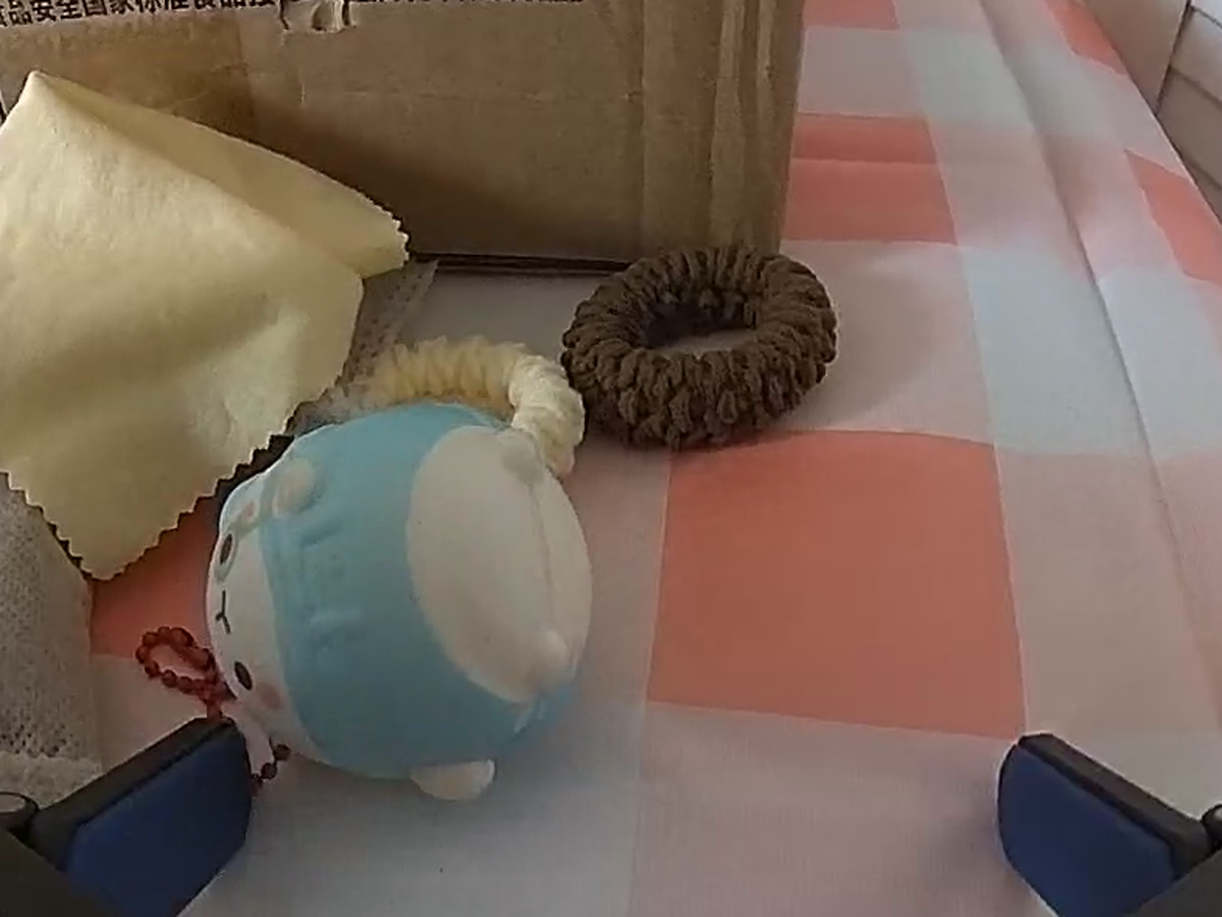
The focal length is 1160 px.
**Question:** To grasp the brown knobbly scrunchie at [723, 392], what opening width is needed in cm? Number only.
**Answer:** 5

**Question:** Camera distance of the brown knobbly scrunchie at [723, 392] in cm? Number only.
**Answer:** 19

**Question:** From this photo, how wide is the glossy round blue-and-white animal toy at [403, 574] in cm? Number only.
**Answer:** 4

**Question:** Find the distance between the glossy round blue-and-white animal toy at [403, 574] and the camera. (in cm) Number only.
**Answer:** 12

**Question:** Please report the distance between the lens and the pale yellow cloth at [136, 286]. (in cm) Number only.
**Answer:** 17

